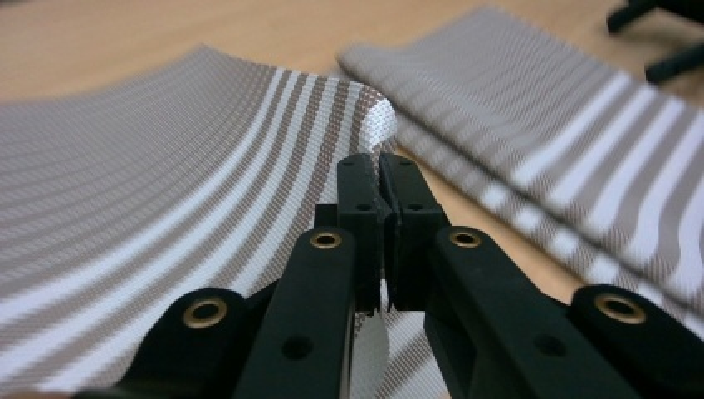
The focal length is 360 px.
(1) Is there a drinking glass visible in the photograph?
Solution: No, there is no drinking glass visible in the photograph.
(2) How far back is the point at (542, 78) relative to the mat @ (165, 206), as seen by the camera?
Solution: ~4.1 inches
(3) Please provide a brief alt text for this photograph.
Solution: Robotic gripper at the edge of striped woven fabric
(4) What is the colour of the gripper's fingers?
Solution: Black
